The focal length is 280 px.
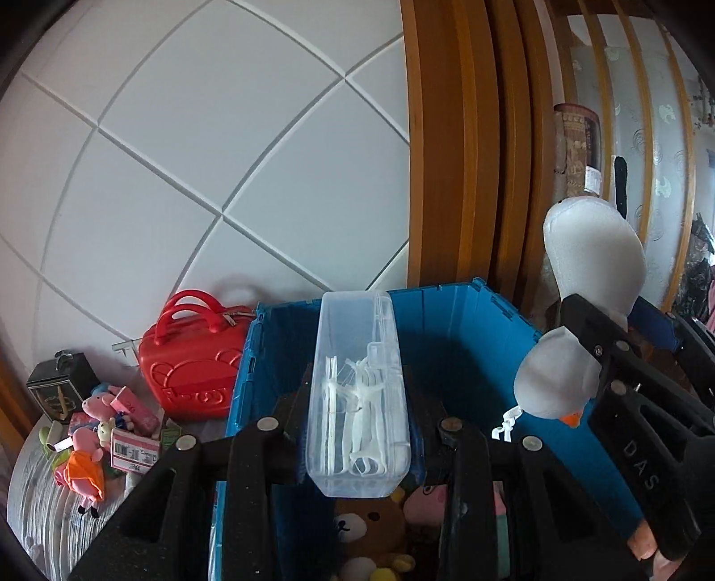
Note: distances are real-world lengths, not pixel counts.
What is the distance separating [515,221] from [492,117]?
28.7cm

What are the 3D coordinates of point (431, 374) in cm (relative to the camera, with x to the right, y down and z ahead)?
(15.6, 15.0, 54.8)

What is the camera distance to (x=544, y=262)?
75.6 cm

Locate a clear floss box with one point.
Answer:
(357, 393)

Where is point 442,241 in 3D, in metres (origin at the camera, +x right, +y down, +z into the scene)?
(0.204, -0.144, 0.619)

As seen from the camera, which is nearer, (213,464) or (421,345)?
(213,464)

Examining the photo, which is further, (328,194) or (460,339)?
(328,194)

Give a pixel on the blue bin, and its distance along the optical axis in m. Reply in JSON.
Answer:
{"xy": [469, 352], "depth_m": 0.485}

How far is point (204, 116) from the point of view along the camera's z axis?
1.331 ft

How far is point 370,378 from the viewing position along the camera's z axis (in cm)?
9.7

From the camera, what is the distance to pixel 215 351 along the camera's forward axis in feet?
1.546

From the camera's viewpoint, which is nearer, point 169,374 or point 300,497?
point 300,497

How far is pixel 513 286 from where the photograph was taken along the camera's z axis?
73.4 centimetres

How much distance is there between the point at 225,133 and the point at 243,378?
48.6 cm

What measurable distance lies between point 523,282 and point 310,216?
672mm

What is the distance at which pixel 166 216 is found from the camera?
46.9cm

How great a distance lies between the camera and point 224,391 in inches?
20.01

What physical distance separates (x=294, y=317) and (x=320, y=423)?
0.377m

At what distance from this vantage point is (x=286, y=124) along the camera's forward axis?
481 millimetres
